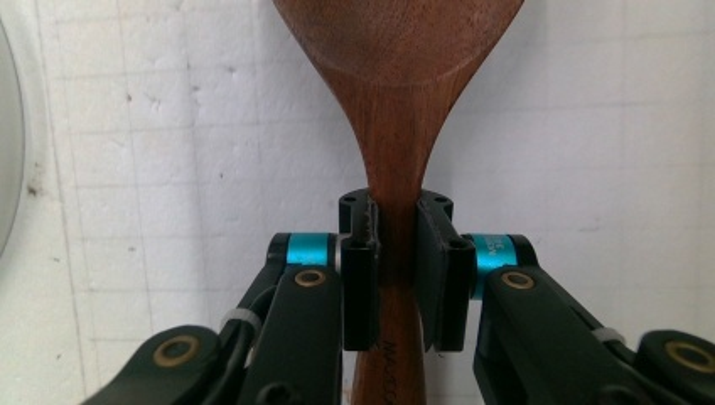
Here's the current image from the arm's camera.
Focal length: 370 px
- Looking at this photo, what's the depth of the surface at (645, 152)? Give it in centimetres.
- approximately 11.8 cm
- Find the distance between the surface at (479, 215) and the camera. Give it in centimetres.
- approximately 12.4 cm
- Need to know if the surface at (361, 292) is further from the camera than the surface at (34, 365). Yes or no?
- no
- Depth to the surface at (486, 66), please. Give it in centimetres.
- approximately 11.9 cm
